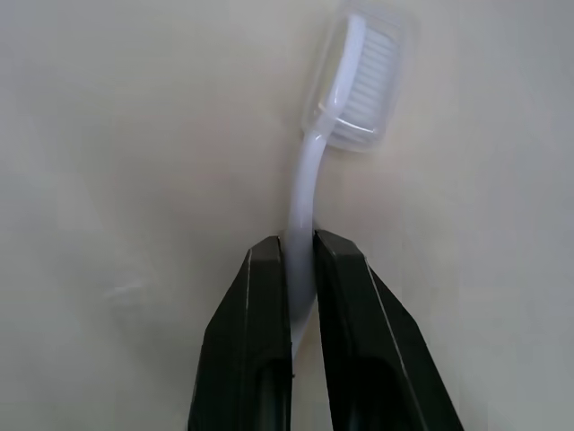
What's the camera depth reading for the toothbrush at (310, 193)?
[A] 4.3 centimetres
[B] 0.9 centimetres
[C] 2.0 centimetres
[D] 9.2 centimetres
[D]
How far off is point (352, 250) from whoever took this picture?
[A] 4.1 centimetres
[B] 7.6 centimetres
[B]
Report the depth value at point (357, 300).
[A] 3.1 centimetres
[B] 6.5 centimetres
[B]
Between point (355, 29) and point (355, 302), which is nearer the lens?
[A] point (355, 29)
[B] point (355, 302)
[B]
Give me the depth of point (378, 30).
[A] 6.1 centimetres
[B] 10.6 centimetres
[B]
